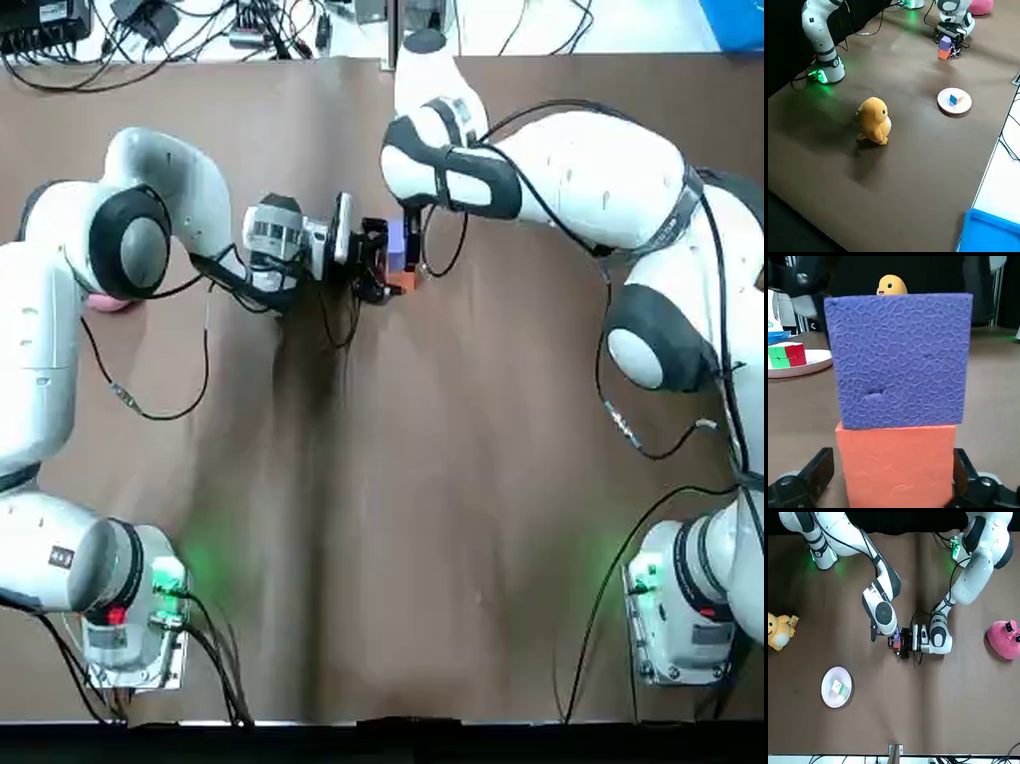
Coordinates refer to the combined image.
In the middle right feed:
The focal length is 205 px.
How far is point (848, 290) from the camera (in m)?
1.166
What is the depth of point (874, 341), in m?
0.085
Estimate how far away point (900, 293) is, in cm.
74.5
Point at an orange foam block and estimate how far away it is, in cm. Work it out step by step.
Position in the image: (896, 466)
Endpoints: (842, 464), (952, 467)
Size in the image = sqrt((952 - 842)^2 + (467 - 464)^2) = 110 px
Actual size: about 5.9 cm
Depth = focal length * actual size / size in the image = 205 * 5.9 / 110 = 11.0 cm
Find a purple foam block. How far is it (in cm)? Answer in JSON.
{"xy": [902, 358], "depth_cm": 8.9}
